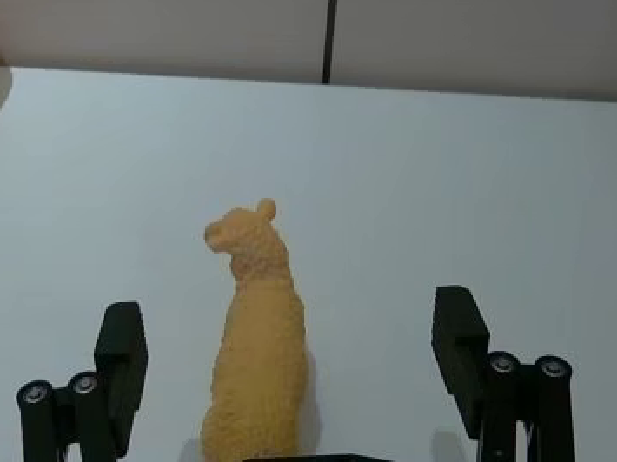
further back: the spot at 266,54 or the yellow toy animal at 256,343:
the spot at 266,54
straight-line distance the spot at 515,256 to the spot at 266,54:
171 mm
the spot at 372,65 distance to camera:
381 mm
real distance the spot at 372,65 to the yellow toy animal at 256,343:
225 mm
